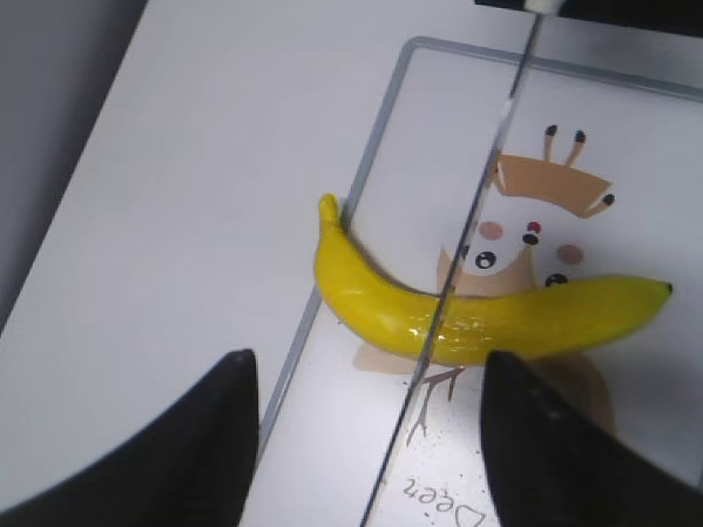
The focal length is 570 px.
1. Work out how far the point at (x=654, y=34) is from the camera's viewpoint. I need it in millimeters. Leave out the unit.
322
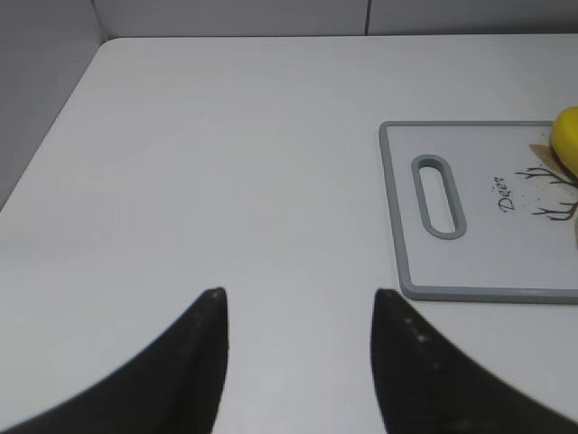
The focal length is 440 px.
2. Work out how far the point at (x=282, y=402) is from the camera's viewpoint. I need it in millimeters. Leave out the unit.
325
